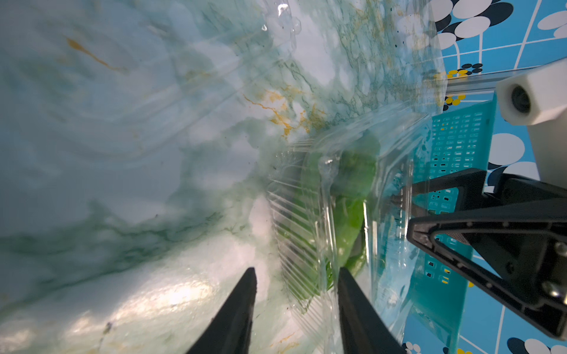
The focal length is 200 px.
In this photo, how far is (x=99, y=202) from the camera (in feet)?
0.254

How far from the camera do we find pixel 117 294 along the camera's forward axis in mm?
85

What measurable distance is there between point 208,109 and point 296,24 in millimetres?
86

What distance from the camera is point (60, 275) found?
72mm

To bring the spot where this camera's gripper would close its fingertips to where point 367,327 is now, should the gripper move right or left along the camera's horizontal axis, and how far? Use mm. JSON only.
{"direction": "right", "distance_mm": 23}

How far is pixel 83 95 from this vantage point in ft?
0.232

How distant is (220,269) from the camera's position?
118 mm

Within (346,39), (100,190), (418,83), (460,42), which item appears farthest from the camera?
(460,42)

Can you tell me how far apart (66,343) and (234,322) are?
0.070m

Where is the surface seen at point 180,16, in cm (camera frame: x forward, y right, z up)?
(8.9, -5.1, 6.3)

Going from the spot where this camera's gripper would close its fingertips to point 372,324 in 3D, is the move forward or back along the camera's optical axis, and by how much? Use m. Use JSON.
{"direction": "back", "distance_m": 0.032}

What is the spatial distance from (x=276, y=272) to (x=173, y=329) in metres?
0.071

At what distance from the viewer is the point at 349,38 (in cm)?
18.5

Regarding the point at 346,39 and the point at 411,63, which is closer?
the point at 346,39

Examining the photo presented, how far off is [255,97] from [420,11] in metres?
0.356

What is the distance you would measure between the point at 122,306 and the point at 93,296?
0.039 ft

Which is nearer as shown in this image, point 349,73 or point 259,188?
point 259,188

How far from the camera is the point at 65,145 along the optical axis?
69mm

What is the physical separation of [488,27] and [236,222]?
22.96 inches

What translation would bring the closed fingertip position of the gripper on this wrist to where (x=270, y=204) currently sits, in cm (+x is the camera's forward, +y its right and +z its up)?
(4.5, -1.5, 2.5)

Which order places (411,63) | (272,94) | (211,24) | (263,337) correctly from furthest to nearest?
(411,63)
(263,337)
(272,94)
(211,24)

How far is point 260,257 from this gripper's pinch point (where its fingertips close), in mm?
51

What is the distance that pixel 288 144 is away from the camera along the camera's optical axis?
0.146 meters

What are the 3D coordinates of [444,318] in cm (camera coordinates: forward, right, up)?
(19.2, 14.6, -13.8)

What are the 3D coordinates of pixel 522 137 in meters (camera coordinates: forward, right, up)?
(0.474, 0.551, 0.064)

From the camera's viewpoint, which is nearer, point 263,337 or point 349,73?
point 263,337

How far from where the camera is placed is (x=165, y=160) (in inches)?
3.59
